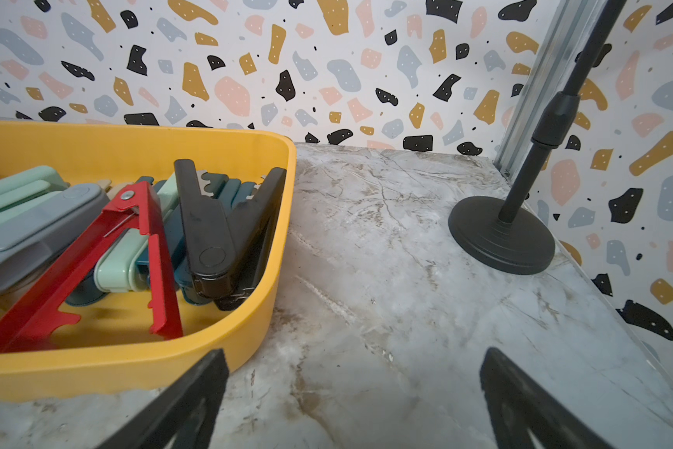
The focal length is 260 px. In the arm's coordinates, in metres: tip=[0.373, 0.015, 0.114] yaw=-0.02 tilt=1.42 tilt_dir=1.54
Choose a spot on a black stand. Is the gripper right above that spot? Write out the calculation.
Black stand: at (499, 232)
Spot straight below the gripper: below the image
Offset right in the image ≈ 0.162 m
Offset up in the image ≈ 0.180 m
Image right, in the arm's axes = (cos(yaw), sin(yaw)) = (cos(-0.02), sin(-0.02)) = (1.000, -0.020)
Image up, in the arm's axes = (-sin(yaw), cos(yaw)) = (0.020, 1.000)
Move = offset right · image right + offset up · image up = 0.162 · (1.000, -0.020) + 0.180 · (0.020, 1.000) = (0.166, 0.177) m
Target = tip + move = (0.373, 0.015) + (0.166, 0.177) = (0.539, 0.192) m
Distance to move = √(0.166² + 0.177²) = 0.243 m
Lined up (within 0.02 m)? 0.243 ≥ 0.02, so no
